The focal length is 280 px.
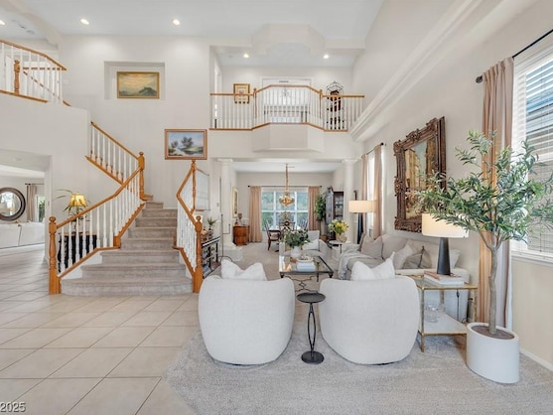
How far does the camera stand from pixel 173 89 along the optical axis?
715 centimetres

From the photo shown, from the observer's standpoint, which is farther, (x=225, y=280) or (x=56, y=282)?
(x=56, y=282)

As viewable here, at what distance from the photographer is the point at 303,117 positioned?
689 centimetres

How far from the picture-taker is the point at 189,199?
5744 millimetres

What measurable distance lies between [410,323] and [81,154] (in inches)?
269

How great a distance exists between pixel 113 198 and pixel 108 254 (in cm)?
101

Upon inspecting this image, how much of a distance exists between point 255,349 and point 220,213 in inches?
205

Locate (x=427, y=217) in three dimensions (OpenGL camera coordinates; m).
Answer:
(1.58, -0.11, -2.84)

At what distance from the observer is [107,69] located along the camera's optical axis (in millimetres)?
7243

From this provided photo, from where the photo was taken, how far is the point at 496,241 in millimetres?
2039

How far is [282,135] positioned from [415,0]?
3.39 metres

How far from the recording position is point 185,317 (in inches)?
137

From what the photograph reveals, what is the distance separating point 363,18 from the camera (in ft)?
20.6

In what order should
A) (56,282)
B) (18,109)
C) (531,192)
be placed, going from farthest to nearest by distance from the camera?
(18,109) → (56,282) → (531,192)

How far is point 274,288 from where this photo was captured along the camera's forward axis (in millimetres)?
2251

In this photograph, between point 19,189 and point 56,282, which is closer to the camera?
point 56,282

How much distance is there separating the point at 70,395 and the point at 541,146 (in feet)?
13.7

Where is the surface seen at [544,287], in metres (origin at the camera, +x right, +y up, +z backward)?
(2.24, -0.67, -2.24)

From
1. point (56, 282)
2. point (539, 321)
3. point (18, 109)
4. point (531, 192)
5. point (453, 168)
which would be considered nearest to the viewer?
point (531, 192)

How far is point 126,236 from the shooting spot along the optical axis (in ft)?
17.5

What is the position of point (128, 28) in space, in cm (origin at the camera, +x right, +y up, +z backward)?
(-356, 433, -685)

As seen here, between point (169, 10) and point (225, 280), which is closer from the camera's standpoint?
point (225, 280)

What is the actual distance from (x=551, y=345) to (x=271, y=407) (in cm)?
230
